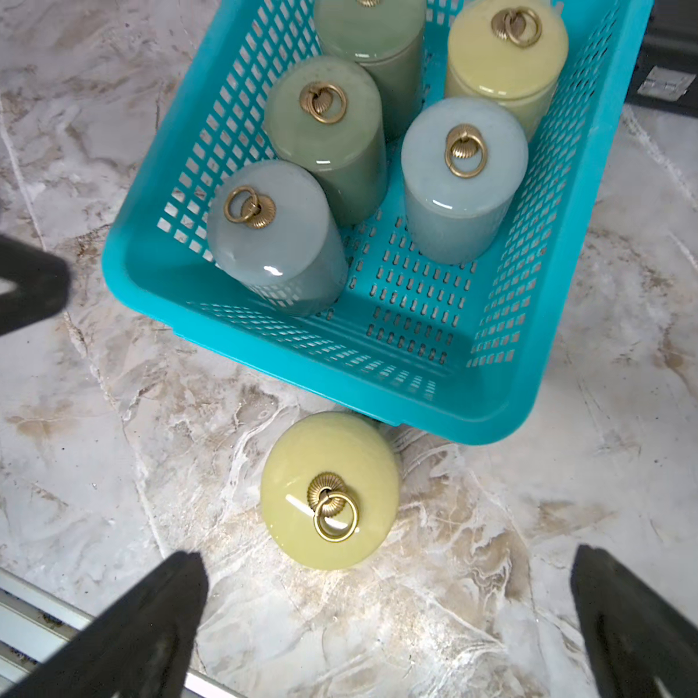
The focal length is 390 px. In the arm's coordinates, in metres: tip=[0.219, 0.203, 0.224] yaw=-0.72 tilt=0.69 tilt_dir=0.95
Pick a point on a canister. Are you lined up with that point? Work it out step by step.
Canister: pixel (323, 120)
Spot straight below the gripper: (416, 482)
Offset right in the image ≈ -0.053 m
Offset up in the image ≈ 0.214 m
Image right, in the arm's axes = (cos(yaw), sin(yaw)) = (cos(-0.72), sin(-0.72)) = (0.752, -0.659)
Image up, in the arm's axes = (-sin(yaw), cos(yaw)) = (0.659, 0.752)
Move = offset right · image right + offset up · image up = -0.053 · (0.752, -0.659) + 0.214 · (0.659, 0.752) = (0.101, 0.196) m
Target = tip + move = (0.219, 0.203) + (0.101, 0.196) = (0.320, 0.399) m
Length of the move = √(0.101² + 0.196²) = 0.220 m
Lined up (within 0.02 m)? 0.220 ≥ 0.02, so no
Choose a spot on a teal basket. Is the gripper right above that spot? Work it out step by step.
Teal basket: pixel (427, 350)
Spot straight below the gripper: (416, 482)
Offset right in the image ≈ 0.011 m
Offset up in the image ≈ 0.096 m
Image right, in the arm's axes = (cos(yaw), sin(yaw)) = (cos(-0.72), sin(-0.72)) = (0.752, -0.659)
Image up, in the arm's axes = (-sin(yaw), cos(yaw)) = (0.659, 0.752)
Move = offset right · image right + offset up · image up = 0.011 · (0.752, -0.659) + 0.096 · (0.659, 0.752) = (0.072, 0.065) m
Target = tip + move = (0.219, 0.203) + (0.072, 0.065) = (0.291, 0.268) m
Length of the move = √(0.072² + 0.065²) = 0.097 m
Lined up (within 0.02 m)? 0.097 ≥ 0.02, so no
